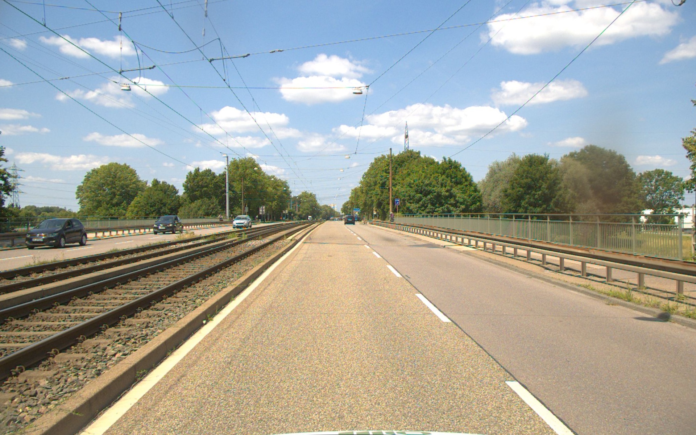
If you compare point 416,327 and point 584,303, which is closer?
point 416,327

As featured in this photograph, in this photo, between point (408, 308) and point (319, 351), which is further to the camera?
point (408, 308)

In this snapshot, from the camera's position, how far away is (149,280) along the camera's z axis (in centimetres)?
1326

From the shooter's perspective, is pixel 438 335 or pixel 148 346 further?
pixel 438 335

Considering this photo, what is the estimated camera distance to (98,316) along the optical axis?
27.8ft

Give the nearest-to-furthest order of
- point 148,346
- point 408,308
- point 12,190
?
point 148,346 < point 408,308 < point 12,190

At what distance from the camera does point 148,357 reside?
18.8ft

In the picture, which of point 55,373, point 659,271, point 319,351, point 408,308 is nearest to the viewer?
point 55,373

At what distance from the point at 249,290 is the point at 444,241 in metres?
20.4

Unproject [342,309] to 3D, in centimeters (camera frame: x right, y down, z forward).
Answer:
(-18, 148, 953)

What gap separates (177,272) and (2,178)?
3037 cm

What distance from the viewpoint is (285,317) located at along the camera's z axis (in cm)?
880

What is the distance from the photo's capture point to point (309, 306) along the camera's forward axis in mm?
9686

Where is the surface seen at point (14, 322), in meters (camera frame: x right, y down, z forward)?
(-4.53, 1.38, 7.82)

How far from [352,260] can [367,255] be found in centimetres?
271

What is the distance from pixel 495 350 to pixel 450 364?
842mm

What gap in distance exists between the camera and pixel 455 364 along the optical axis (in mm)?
6047

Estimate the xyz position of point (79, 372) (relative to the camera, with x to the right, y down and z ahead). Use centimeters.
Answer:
(-244, 134, 520)

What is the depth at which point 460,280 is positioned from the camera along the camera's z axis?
13955 millimetres

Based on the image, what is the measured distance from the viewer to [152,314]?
848 cm

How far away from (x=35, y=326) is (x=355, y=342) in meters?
4.28

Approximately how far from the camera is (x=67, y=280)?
1295 cm

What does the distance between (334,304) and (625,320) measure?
4.63m
